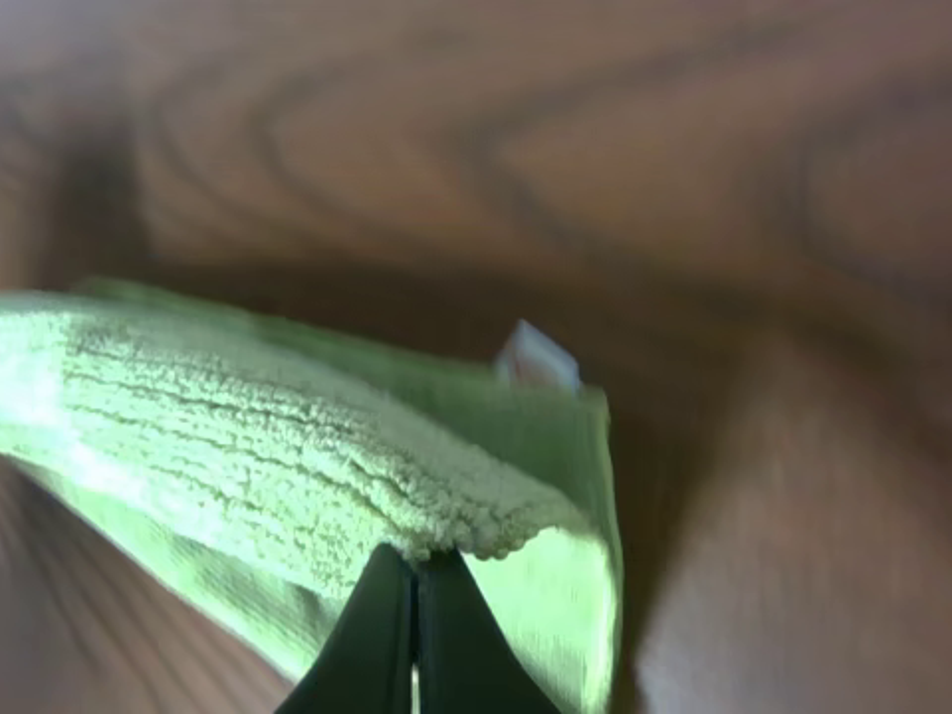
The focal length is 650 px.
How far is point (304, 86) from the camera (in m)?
0.259
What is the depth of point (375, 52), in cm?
23.8
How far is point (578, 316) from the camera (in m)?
0.178
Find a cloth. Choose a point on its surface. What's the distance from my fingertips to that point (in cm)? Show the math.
Where the fingertips would meet: at (405, 590), depth: about 9.5 cm
Cloth: at (286, 623), depth: about 21.0 cm
Forward = object depth - fingertip depth = 21.0 - 9.5 = 11.5 cm
Right of the fingertips: about -3.9 cm
Down from the fingertips: about 5.3 cm
Straight-line distance = sqrt(forward^2 + right^2 + down^2) = sqrt(11.5^2 + (-3.9)^2 + 5.3^2) = 13.2 cm
